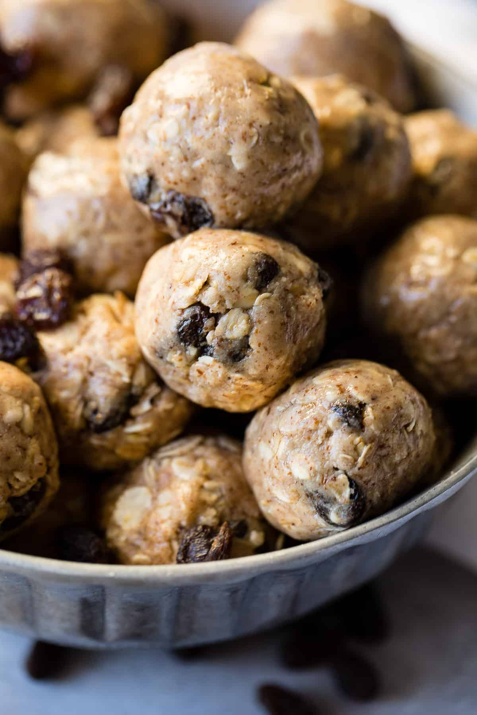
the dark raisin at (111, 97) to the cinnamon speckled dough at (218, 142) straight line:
65 mm
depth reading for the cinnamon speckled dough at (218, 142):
173 mm
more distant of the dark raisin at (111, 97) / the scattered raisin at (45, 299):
The dark raisin
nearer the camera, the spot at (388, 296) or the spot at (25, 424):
The spot at (25, 424)
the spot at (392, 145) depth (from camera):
203 mm
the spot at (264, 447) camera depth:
177 mm
